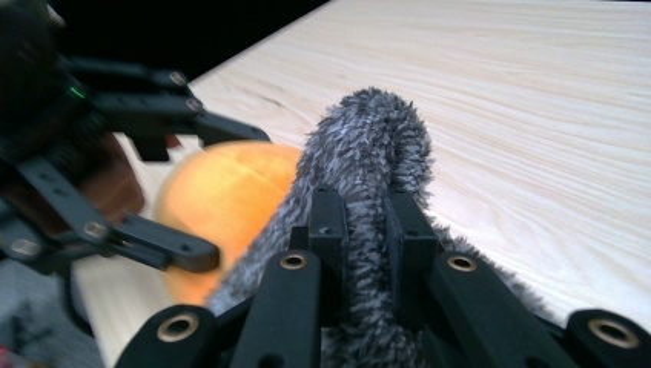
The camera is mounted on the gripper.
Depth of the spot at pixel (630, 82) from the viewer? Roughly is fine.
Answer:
about 28 cm
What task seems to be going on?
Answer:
Two grippers seem to be handling soft objects on a table, one of them grasping a fuzzy grey item.
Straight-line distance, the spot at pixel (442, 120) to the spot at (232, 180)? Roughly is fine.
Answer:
about 23 cm
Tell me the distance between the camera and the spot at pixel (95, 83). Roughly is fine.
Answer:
about 17 cm
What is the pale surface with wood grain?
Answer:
A tabletop
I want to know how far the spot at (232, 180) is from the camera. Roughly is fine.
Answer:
about 14 cm
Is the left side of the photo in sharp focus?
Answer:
No, it's rather blurry
